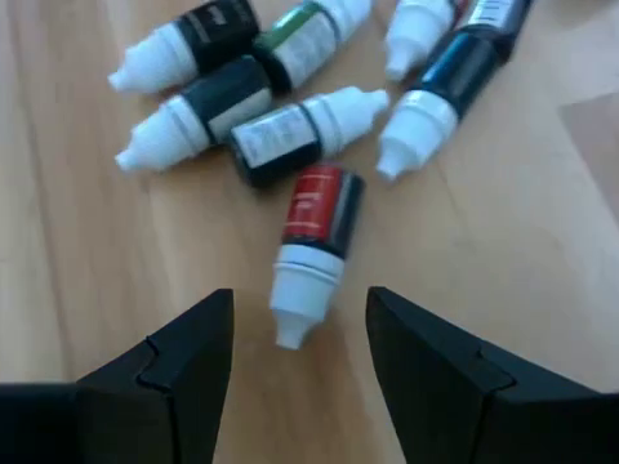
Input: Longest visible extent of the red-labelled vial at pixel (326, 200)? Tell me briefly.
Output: 5 cm.
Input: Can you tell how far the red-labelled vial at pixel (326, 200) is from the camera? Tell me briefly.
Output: About 11 cm.
